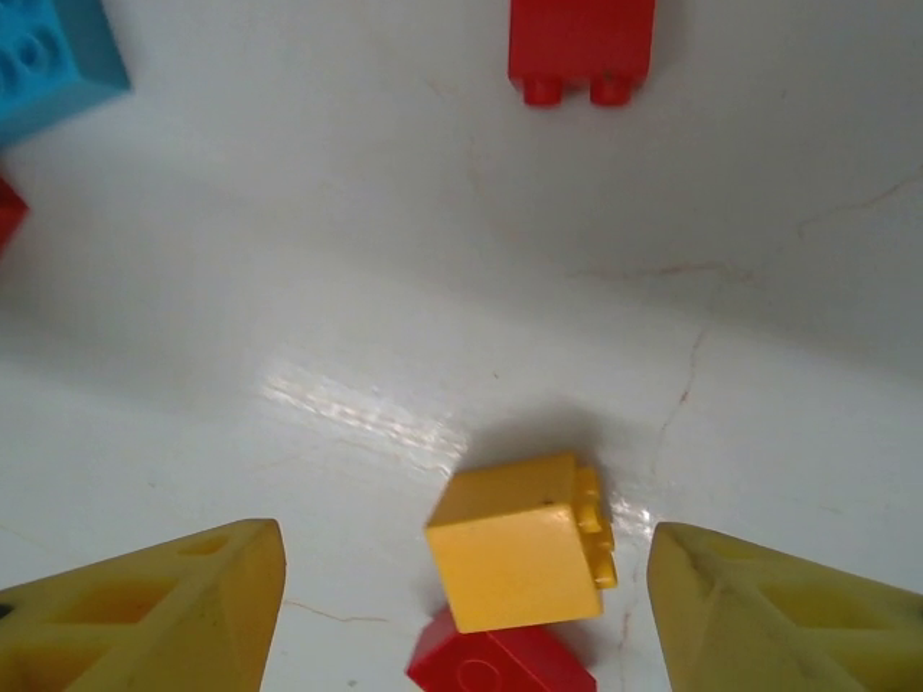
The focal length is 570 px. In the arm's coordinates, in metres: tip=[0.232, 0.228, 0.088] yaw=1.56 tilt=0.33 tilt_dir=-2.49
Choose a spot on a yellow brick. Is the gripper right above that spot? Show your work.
Yellow brick: pixel (517, 532)
Going straight down, the gripper lands at: (518, 411)
Error right in the picture ≈ 0.004 m
Error up in the picture ≈ -0.021 m
Picture right, in the arm's axes = (cos(yaw), sin(yaw)) = (cos(1.56), sin(1.56)) = (0.011, 1.000)
Picture up, in the arm's axes = (-sin(yaw), cos(yaw)) = (-1.000, 0.011)
Move = error right × picture right + error up × picture up = 0.004 × (0.011, 1.000) + (-0.021) × (-1.000, 0.011) = (0.021, 0.004) m
New position = tip + move = (0.232, 0.228) + (0.021, 0.004) = (0.253, 0.232) m
Distance to move = √(0.021² + 0.004²) = 0.021 m
Lined up (within 0.02 m)? 0.021 ≥ 0.02, so no
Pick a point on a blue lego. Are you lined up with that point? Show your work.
Blue lego: pixel (62, 68)
Going straight down, the gripper lands at: (518, 411)
Error right in the picture ≈ -0.122 m
Error up in the picture ≈ 0.094 m
Picture right, in the arm's axes = (cos(yaw), sin(yaw)) = (cos(1.56), sin(1.56)) = (0.011, 1.000)
Picture up, in the arm's axes = (-sin(yaw), cos(yaw)) = (-1.000, 0.011)
Move = error right × picture right + error up × picture up = -0.122 × (0.011, 1.000) + 0.094 × (-1.000, 0.011) = (-0.095, -0.121) m
New position = tip + move = (0.232, 0.228) + (-0.095, -0.121) = (0.137, 0.107) m
Distance to move = √((-0.095)² + (-0.121)²) = 0.154 m
Lined up (within 0.02 m)? 0.154 ≥ 0.02, so no
